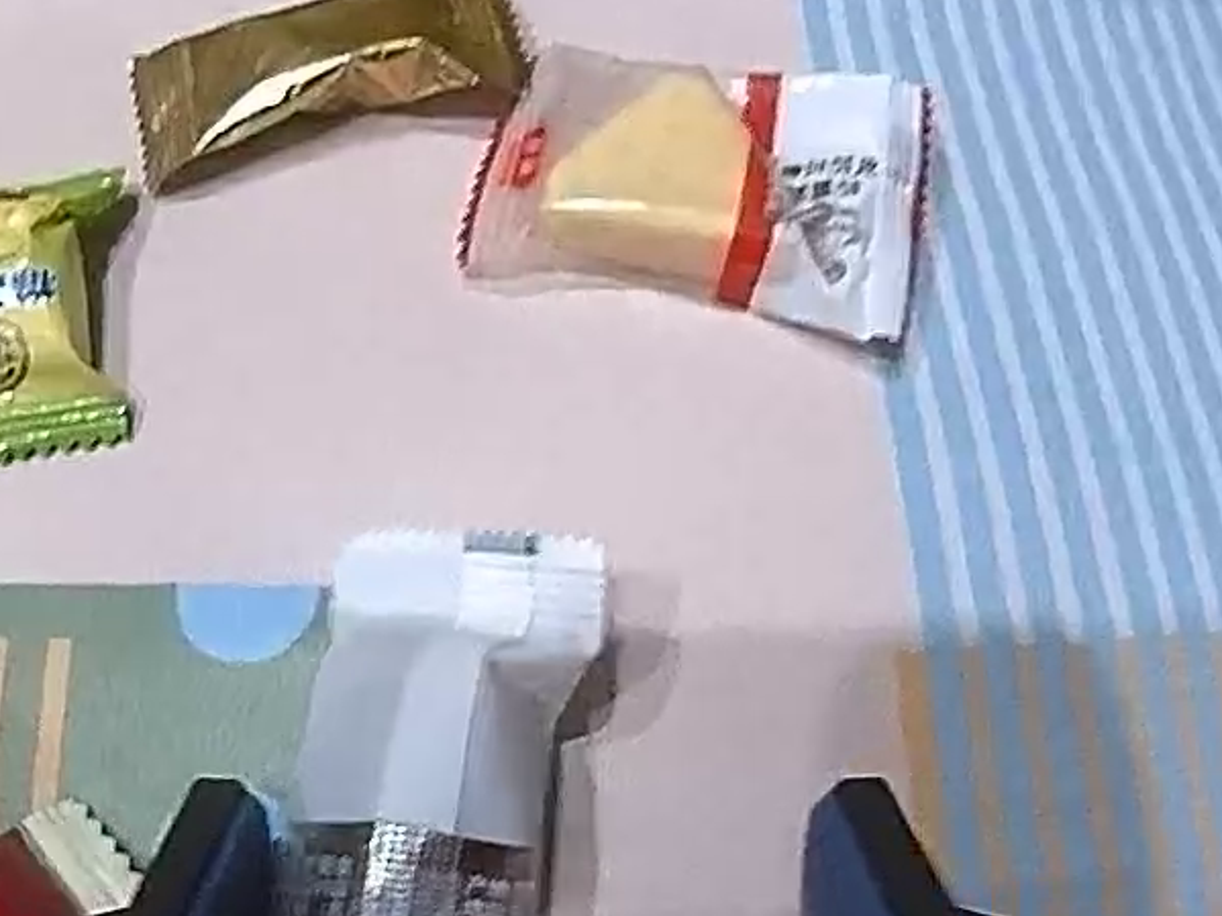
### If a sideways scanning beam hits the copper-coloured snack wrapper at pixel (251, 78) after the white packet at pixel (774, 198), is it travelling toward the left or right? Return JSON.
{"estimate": "left"}

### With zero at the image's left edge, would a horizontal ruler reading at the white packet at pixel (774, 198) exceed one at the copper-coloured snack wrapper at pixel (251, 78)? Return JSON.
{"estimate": "yes"}

